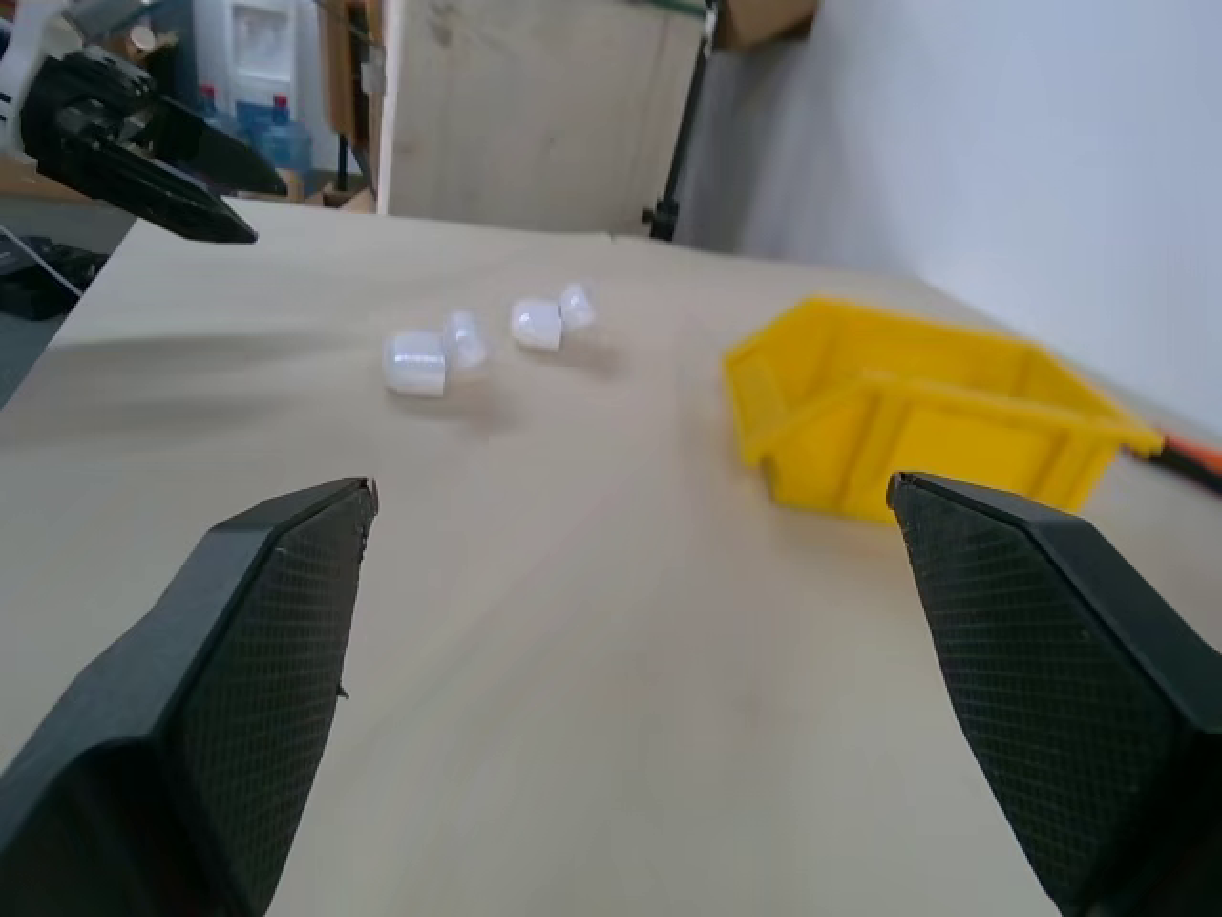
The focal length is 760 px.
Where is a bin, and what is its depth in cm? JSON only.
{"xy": [850, 396], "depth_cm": 33.8}
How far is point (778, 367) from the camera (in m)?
0.46
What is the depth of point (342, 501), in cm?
9.4
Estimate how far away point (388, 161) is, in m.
1.01
